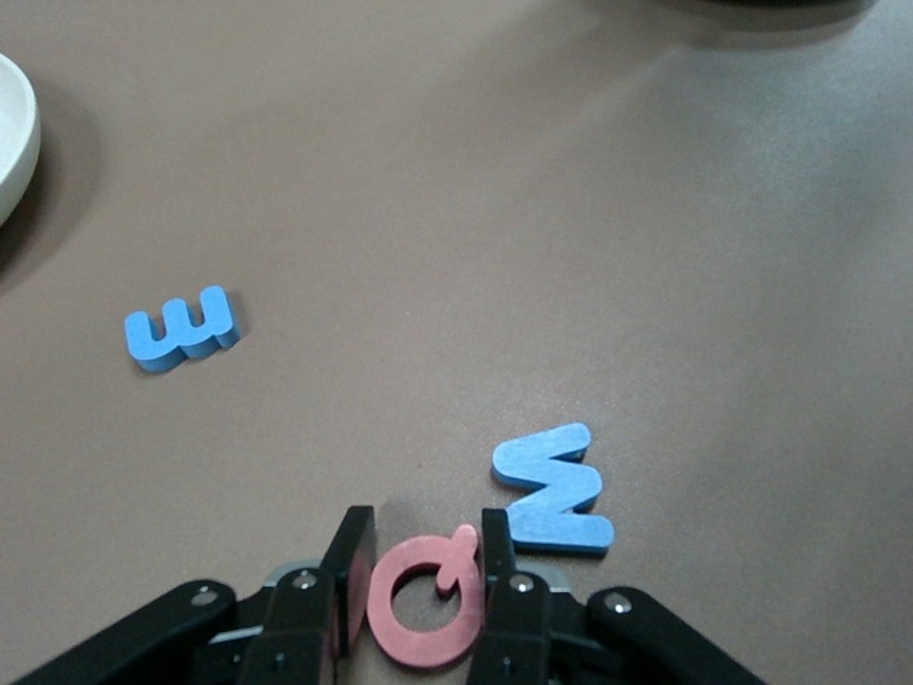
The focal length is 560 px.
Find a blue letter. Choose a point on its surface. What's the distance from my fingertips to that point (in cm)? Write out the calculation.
Where the fingertips would meet: pixel (426, 557), depth ≈ 16.4 cm
Blue letter: pixel (531, 463), depth ≈ 16.7 cm
Forward = object depth − fingertip depth = 16.7 − 16.4 = 0.3 cm
Right of the fingertips ≈ 3.2 cm
Down from the fingertips ≈ -2.8 cm
Distance = √(forward² + right² + down²) = √(0.3² + 3.2² + (-2.8)²) = 4.3 cm
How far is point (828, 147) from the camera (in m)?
0.255
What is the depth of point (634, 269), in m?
0.217
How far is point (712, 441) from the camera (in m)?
0.177
